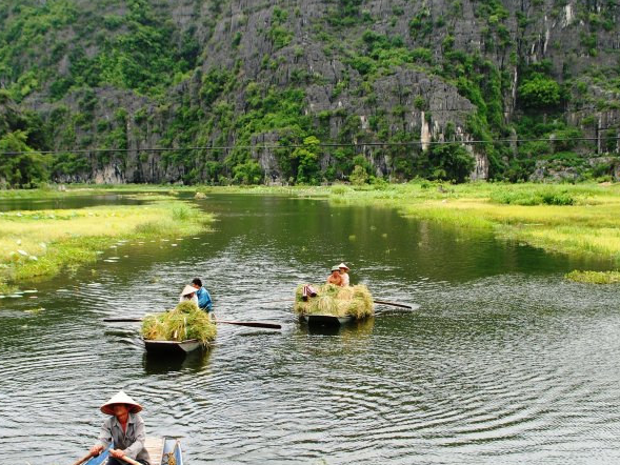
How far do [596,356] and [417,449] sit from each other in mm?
8934

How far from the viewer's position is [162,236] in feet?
164

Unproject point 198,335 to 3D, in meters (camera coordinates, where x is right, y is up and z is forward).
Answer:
(-3.19, -2.93, 19.92)

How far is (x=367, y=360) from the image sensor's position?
64.0 ft

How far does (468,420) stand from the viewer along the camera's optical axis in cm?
1520

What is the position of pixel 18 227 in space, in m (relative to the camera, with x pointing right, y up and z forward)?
(-19.84, 0.31, 46.78)

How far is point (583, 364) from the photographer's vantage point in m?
19.5

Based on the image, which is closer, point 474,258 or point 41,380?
point 41,380

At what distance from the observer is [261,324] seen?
22.7 m

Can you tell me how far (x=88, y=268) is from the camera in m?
34.7

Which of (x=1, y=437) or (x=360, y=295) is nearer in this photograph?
(x=1, y=437)

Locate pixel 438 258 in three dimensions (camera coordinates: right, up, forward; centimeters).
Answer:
(707, -143, 3922)

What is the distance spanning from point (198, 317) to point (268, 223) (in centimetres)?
4176

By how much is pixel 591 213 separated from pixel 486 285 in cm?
3364

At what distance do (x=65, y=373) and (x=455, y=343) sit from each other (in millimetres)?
11281

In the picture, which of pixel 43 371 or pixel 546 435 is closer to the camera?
pixel 546 435

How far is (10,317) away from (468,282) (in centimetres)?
1926

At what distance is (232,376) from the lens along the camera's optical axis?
17.9m

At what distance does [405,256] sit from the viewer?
40.2 metres

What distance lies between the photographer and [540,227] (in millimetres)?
52545

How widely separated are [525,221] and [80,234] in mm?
34788

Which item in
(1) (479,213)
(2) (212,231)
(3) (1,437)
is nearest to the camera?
(3) (1,437)

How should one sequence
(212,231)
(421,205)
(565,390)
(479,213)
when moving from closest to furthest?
(565,390), (212,231), (479,213), (421,205)
